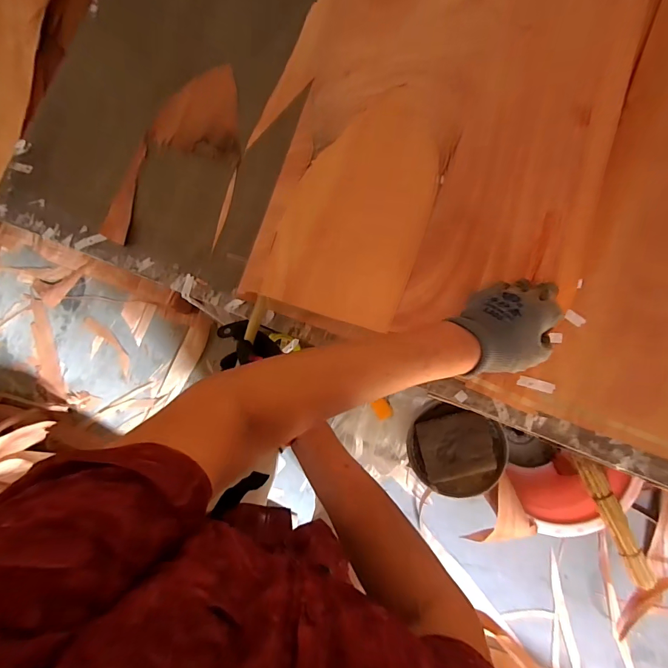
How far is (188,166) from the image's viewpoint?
2.022 ft

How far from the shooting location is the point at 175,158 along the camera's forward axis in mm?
619

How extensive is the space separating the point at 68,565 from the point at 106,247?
0.546 metres

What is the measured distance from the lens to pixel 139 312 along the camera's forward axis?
53.82 inches

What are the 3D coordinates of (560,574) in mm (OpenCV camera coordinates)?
(685, 729, 1166)

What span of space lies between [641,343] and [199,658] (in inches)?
23.02

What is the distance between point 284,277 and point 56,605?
0.398 metres

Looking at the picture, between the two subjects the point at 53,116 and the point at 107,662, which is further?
the point at 53,116

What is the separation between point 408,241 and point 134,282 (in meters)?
1.195

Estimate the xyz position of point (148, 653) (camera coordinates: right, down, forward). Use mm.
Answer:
(-80, 138, 166)

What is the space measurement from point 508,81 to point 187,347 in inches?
46.29

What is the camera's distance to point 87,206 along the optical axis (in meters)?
0.613

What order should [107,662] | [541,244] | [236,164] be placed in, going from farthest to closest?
[236,164] → [541,244] → [107,662]

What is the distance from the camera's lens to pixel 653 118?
0.522 m

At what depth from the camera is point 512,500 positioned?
740 millimetres

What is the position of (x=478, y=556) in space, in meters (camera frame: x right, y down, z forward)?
(0.449, 0.691, 1.197)

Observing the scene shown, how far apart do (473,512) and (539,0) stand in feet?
4.047

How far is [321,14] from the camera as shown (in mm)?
593

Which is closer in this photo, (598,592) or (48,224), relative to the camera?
(48,224)

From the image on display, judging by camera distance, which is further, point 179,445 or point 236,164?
point 236,164

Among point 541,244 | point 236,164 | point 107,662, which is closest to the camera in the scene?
point 107,662

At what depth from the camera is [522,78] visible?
0.532 metres

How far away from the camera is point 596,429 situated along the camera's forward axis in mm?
496
